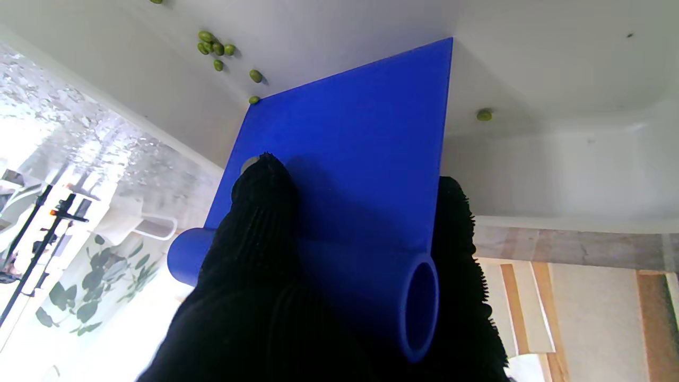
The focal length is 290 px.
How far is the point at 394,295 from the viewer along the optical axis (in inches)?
2.57

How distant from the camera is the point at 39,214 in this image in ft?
3.540

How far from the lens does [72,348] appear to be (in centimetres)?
78.0

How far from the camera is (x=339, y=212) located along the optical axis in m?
0.094

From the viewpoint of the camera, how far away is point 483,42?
10.2cm

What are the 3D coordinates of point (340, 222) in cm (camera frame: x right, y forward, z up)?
(0.3, 9.2, -0.9)

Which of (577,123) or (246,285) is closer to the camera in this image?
(246,285)

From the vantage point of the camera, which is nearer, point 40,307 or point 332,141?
point 332,141

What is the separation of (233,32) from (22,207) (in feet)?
5.112

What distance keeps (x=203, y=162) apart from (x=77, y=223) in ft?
3.837

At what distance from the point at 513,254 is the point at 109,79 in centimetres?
35.5

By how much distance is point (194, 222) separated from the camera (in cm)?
59.8

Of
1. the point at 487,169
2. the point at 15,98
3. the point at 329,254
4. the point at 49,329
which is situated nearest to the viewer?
the point at 329,254

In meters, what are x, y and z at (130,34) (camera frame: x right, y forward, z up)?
(-0.090, 0.128, 0.072)

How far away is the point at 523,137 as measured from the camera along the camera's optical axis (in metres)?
0.130

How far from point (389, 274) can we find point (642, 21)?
0.106 meters

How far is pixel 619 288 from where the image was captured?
254mm

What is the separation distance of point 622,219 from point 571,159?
0.094 feet

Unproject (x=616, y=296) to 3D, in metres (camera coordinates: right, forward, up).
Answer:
(0.251, 0.251, -0.089)

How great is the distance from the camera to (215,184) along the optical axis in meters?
0.340

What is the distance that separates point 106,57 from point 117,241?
41.53 inches

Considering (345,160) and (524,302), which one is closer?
(345,160)

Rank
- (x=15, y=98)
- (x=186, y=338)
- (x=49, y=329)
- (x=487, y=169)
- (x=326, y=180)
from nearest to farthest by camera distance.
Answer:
(x=186, y=338) < (x=326, y=180) < (x=487, y=169) < (x=15, y=98) < (x=49, y=329)
